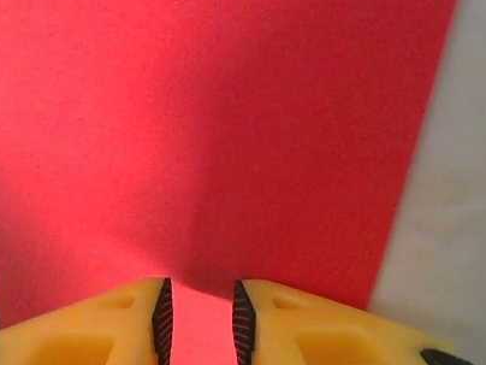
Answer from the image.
For the TCP to aim directly at the red paper sheet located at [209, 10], the required in-plane correction is 0.0 centimetres to the right and 5.5 centimetres up.
The approach depth from the fingertips to the red paper sheet is about 0.9 centimetres.
